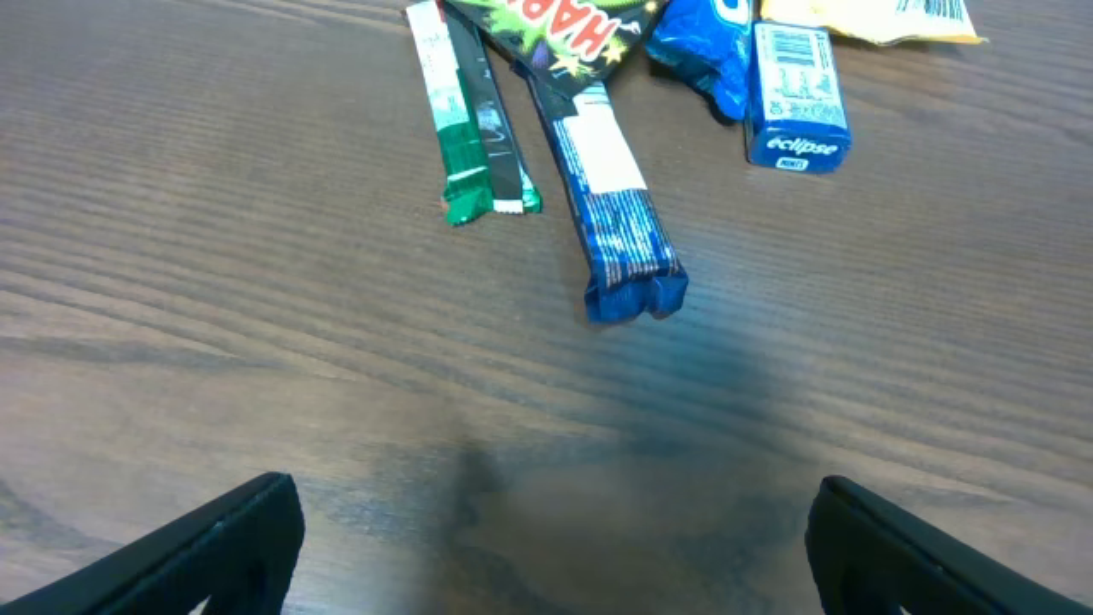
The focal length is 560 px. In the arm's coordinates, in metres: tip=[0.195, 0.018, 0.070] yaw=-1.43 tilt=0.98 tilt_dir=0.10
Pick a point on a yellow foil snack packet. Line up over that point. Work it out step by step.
Yellow foil snack packet: pixel (924, 24)
Where the gripper would land: (531, 555)
Gap right in the image ≈ 0.193 m
Gap up in the image ≈ 0.244 m
Image right, in the arm's axes = (cos(yaw), sin(yaw)) = (cos(-1.43), sin(-1.43)) = (0.140, -0.990)
Image up, in the arm's axes = (-sin(yaw), cos(yaw)) = (0.990, 0.140)
Move = gap right * image right + gap up * image up = 0.193 * (0.140, -0.990) + 0.244 * (0.990, 0.140) = (0.269, -0.157) m
Target = tip + move = (0.195, 0.018) + (0.269, -0.157) = (0.464, -0.139) m
Length of the move = sqrt(0.269^2 + (-0.157)^2) = 0.311 m
Already lined up (within 0.02 m)? 0.311 >= 0.02, so no
